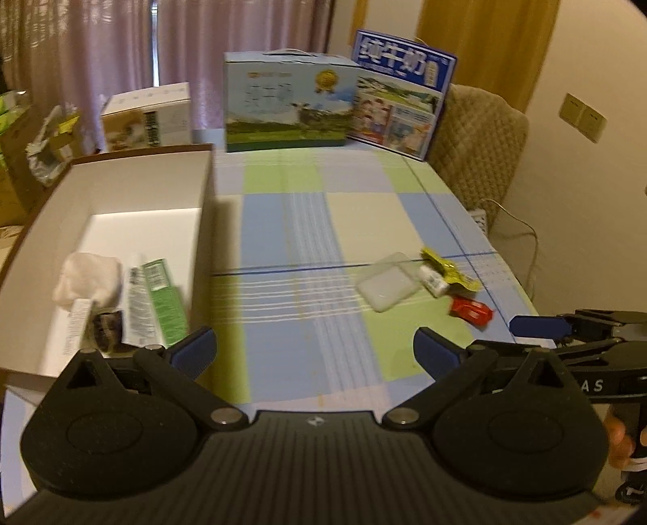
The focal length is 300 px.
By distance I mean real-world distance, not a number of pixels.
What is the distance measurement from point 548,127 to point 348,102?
0.707 metres

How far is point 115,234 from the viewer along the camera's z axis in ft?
1.318

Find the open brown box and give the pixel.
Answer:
(204, 225)

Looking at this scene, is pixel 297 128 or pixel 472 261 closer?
pixel 472 261

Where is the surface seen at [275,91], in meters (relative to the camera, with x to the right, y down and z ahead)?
(-0.079, -0.324, 0.529)

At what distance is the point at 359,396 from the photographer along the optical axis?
0.981 ft

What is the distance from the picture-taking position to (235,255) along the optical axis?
0.415 m

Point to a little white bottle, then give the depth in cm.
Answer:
(433, 280), 40.3 cm

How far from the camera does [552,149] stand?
2.319 feet

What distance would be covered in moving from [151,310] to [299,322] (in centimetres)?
18.1

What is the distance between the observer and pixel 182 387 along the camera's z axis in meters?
0.069

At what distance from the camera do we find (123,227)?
0.416m

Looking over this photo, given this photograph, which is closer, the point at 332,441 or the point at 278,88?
the point at 332,441

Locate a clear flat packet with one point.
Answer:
[387,286]

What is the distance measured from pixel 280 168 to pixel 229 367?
1.334 ft

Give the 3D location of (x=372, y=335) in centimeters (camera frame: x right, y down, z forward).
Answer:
(6.9, 9.8, 35.7)

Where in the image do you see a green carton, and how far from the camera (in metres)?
(164, 299), 0.282 metres

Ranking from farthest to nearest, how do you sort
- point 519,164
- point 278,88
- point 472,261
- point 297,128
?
point 519,164, point 297,128, point 278,88, point 472,261

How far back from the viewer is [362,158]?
65.9 cm

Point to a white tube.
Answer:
[136, 299]

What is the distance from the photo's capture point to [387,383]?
0.312 meters

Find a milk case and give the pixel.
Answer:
[289,108]

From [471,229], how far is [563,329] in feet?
1.265
